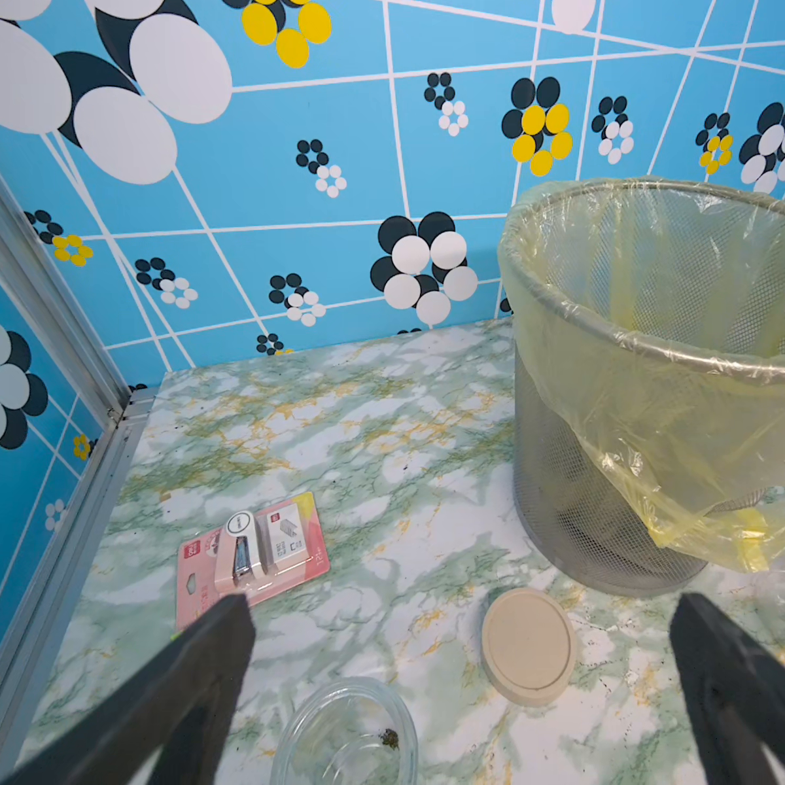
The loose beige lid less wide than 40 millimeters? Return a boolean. False
